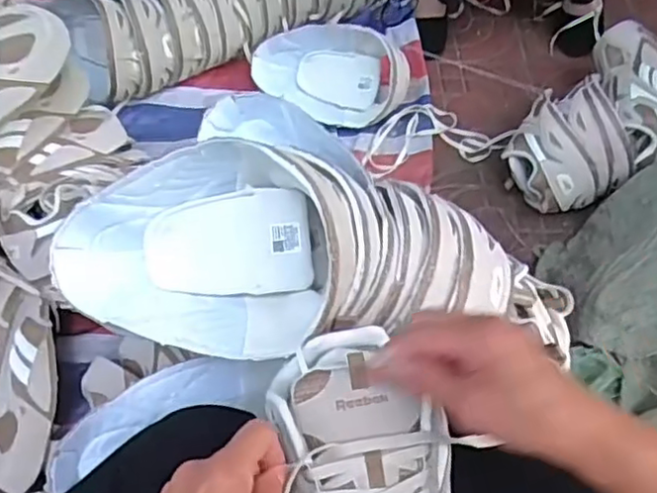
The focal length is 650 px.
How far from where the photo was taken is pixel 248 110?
610mm

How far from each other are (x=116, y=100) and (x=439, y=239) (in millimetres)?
663

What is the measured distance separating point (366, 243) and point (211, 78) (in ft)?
2.164

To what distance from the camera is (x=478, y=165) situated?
3.370 feet

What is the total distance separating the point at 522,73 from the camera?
3.768 ft

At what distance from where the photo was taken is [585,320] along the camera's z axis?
0.796m

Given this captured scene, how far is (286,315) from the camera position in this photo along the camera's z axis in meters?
0.534

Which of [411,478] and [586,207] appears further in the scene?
[586,207]

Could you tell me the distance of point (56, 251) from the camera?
0.532 meters

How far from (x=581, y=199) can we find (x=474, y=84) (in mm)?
290

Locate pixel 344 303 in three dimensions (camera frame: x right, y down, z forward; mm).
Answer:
(13, 44, 503)

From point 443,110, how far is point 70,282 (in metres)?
0.739

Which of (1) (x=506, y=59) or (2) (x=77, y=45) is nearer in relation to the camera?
(2) (x=77, y=45)

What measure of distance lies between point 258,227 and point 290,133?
0.106 m

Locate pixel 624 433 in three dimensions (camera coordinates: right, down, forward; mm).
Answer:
(153, 96, 336)

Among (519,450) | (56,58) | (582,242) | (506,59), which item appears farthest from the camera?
(506,59)

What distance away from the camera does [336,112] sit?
1.046 m

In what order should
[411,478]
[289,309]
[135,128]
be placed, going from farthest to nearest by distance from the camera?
[135,128] > [289,309] > [411,478]

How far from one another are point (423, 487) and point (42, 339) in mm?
511

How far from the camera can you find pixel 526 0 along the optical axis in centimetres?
119.5

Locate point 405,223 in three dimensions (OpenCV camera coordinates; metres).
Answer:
(0.065, -0.020, 0.554)

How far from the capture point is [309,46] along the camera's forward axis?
3.391ft
